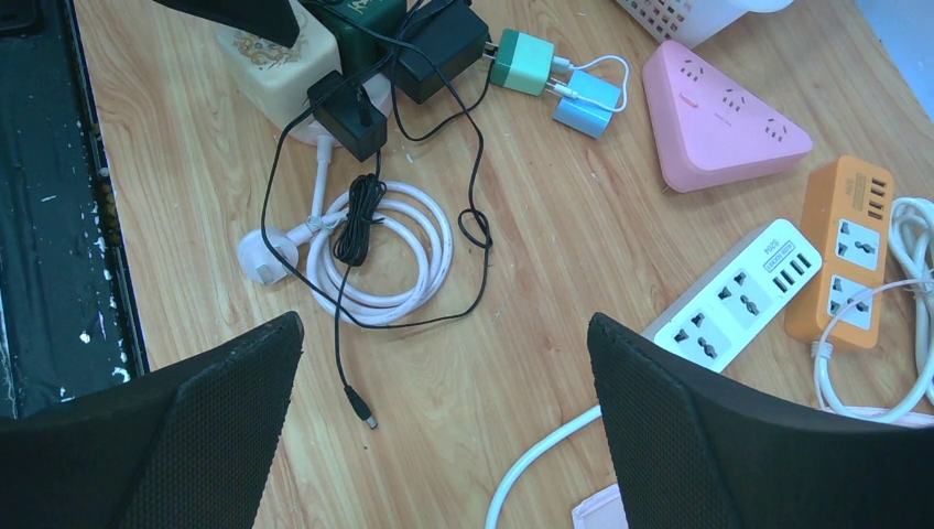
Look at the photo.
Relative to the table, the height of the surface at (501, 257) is 0.000m.
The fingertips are 0.190m off the table.
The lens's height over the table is 0.339m.
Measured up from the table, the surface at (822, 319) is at 0.030m.
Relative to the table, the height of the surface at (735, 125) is 0.038m.
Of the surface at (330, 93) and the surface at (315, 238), the surface at (330, 93) is higher.
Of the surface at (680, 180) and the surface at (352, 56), the surface at (352, 56) is higher.
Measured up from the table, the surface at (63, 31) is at 0.000m.
